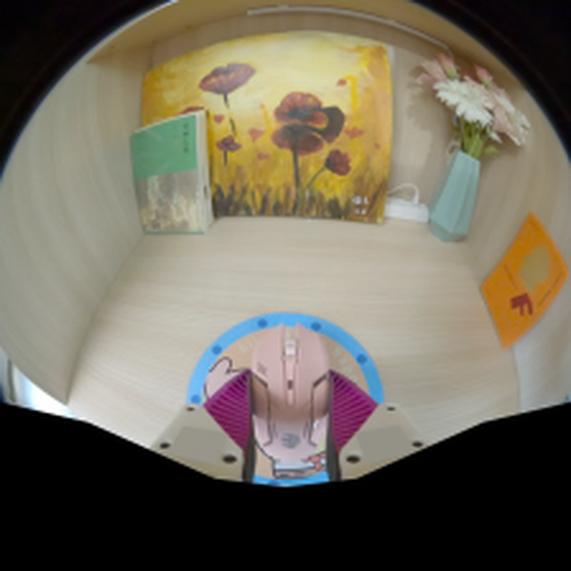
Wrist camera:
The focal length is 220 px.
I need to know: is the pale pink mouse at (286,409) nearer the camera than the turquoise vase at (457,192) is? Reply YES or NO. YES
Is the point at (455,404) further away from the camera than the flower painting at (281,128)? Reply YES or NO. NO
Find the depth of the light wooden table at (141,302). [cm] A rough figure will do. 30 cm.
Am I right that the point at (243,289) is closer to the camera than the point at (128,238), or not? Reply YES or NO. YES
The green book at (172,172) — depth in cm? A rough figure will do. 34 cm.
